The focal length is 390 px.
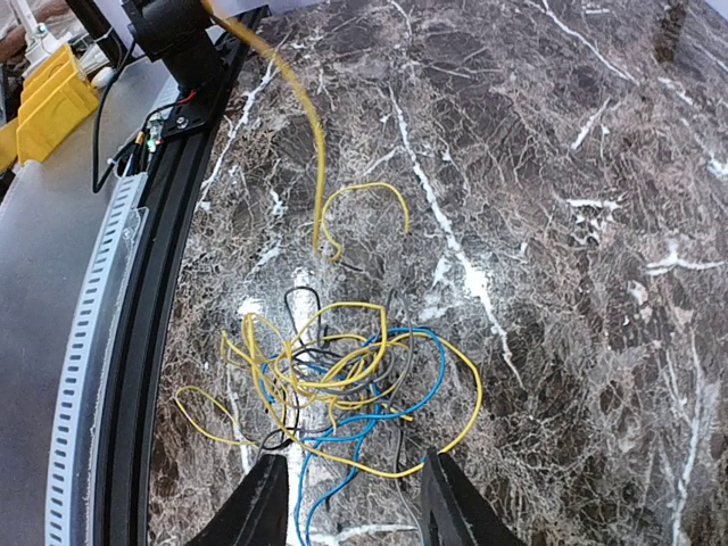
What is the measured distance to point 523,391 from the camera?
0.195 meters

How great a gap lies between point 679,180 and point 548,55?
0.595 feet

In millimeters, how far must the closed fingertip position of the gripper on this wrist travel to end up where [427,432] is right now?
118

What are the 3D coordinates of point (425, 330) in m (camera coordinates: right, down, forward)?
(0.043, 0.033, 0.225)

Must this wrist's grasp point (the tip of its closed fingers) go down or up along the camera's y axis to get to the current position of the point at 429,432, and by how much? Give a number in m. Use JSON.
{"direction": "down", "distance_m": 0.035}

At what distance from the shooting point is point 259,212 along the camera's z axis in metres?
0.301

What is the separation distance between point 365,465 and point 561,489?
10.9 centimetres

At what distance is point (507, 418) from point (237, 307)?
0.622ft

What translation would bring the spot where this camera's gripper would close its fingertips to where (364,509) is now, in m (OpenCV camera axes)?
(0.006, 0.076, 0.093)

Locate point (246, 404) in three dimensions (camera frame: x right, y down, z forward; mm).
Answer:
(-68, 82, 231)

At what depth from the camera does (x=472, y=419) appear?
0.181 metres

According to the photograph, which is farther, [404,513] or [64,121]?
[64,121]

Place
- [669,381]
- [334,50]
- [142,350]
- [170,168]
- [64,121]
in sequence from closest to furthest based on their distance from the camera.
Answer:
[669,381]
[142,350]
[170,168]
[334,50]
[64,121]

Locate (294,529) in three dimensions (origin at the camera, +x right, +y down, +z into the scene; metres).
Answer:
(-0.034, 0.146, 0.189)

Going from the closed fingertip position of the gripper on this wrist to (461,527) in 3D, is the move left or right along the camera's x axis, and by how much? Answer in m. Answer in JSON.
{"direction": "right", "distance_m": 0.021}

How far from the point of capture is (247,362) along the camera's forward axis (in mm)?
244

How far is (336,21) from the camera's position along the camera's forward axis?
1.408 ft

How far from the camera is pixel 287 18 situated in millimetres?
471

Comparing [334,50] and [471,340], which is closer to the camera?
[471,340]

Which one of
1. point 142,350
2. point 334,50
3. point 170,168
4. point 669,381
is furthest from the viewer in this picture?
point 334,50

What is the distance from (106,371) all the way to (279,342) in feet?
0.519

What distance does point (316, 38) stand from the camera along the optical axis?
41.7 centimetres

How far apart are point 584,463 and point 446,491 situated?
0.487 ft

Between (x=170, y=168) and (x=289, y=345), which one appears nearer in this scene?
(x=289, y=345)

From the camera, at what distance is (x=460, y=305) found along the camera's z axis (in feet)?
0.746

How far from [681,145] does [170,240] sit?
449 millimetres

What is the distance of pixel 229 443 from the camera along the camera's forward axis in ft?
0.725
